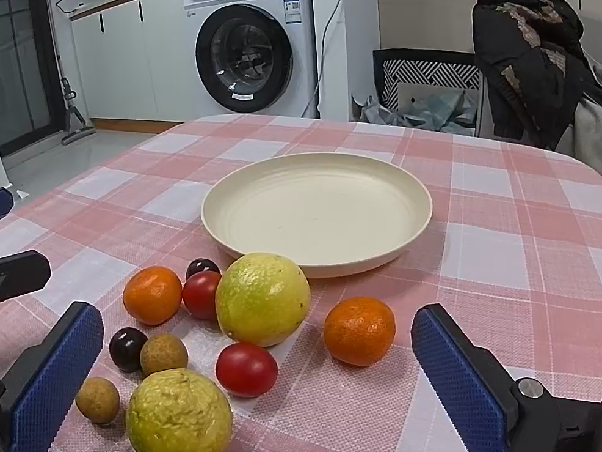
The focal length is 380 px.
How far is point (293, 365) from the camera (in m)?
0.208
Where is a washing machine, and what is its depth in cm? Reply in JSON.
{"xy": [248, 19], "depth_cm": 152.8}
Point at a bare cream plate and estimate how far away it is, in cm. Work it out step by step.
Location: (333, 213)
Endpoints: (201, 214), (431, 214)
Size in pixels = 431 − 201 = 230 px
Actual size ≈ 20.3 cm
Distance = focal length × actual size ÷ size in pixels = 380 × 20.3 ÷ 230 = 33.5 cm
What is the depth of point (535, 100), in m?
0.848
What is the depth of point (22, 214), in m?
0.432
